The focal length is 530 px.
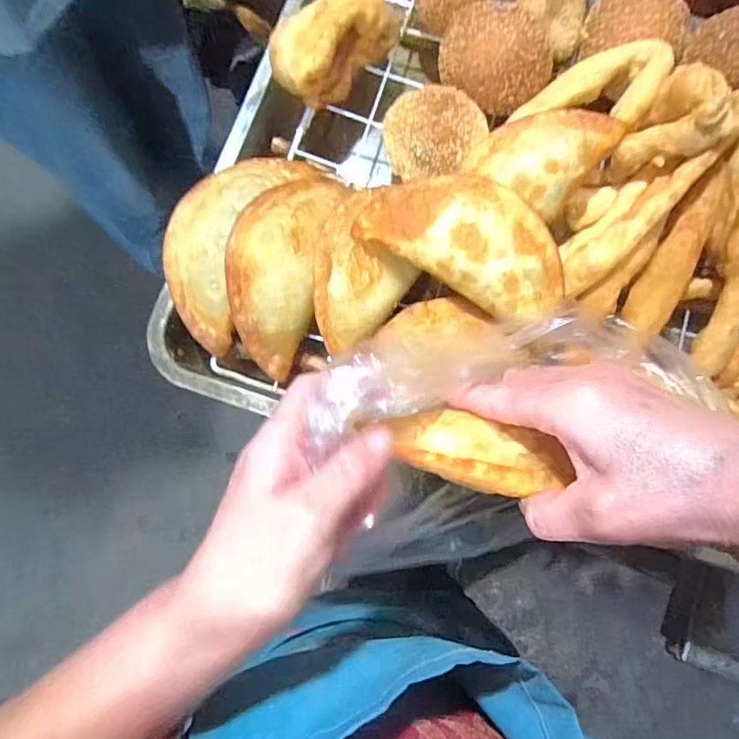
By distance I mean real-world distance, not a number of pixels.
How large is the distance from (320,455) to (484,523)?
0.393 feet

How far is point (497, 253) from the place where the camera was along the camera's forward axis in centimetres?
33.0

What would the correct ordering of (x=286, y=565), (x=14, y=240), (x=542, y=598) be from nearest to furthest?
(x=286, y=565), (x=542, y=598), (x=14, y=240)

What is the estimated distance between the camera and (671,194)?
332mm

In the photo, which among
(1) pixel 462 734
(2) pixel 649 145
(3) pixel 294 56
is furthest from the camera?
(3) pixel 294 56

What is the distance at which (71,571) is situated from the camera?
2.543 feet

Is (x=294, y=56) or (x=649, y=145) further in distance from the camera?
(x=294, y=56)

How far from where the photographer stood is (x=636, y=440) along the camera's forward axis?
0.668 feet

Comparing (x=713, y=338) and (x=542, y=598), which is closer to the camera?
(x=542, y=598)

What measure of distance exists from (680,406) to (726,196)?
0.697 ft

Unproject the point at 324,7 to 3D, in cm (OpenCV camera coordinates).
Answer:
(-3.0, -24.2, 38.2)

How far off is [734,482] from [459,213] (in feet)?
0.699

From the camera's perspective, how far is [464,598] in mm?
286

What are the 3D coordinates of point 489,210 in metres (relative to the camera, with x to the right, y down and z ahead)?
(0.074, -0.097, 0.336)

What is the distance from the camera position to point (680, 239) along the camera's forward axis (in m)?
0.345

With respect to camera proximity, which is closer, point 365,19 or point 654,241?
point 654,241

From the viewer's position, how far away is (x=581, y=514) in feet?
0.660

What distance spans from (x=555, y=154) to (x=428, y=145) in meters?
0.096

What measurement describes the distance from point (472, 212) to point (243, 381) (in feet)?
0.612

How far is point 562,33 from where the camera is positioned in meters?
0.415

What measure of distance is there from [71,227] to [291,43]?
54.9 cm

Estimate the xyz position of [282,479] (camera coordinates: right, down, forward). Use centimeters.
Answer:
(-3.6, 4.6, 21.4)

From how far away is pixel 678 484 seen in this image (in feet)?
0.631
